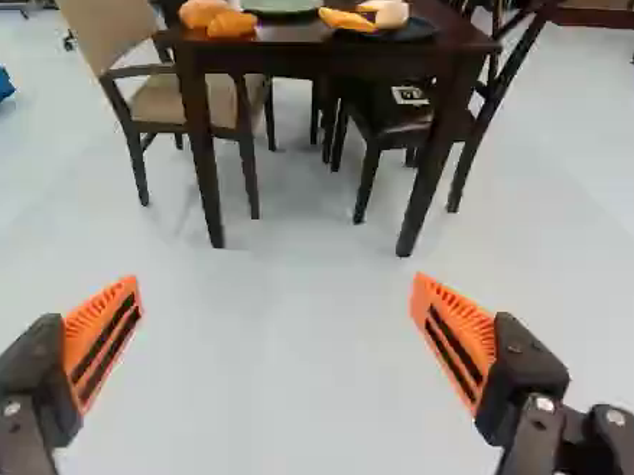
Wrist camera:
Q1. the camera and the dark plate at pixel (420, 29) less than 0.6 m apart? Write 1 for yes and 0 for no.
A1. 0

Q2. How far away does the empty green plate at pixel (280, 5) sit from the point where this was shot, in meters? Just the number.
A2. 0.97

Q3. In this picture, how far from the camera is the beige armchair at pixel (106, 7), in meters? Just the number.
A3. 0.96

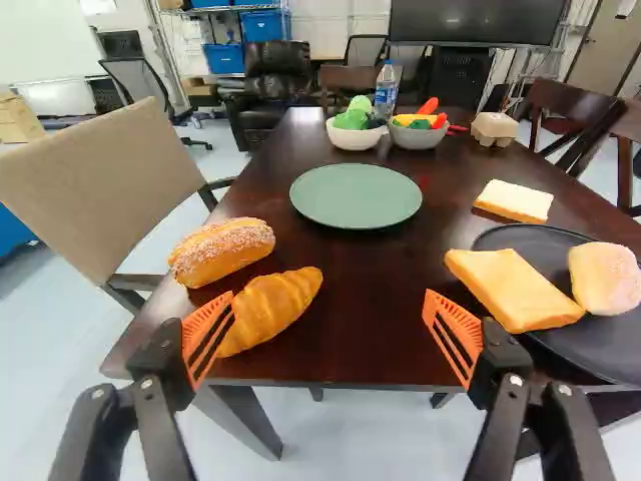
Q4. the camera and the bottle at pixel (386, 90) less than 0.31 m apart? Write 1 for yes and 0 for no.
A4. 0

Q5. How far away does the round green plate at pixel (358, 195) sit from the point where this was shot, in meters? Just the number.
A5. 0.47

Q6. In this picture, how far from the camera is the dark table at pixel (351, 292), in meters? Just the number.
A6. 0.30

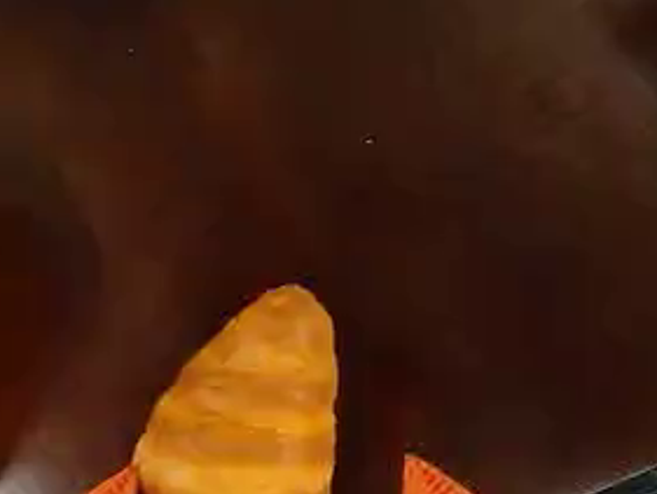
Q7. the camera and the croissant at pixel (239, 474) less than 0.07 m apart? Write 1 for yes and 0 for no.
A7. 0

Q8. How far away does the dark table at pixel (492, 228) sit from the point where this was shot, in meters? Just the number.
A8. 0.19

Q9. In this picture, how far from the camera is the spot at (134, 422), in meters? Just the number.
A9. 0.19

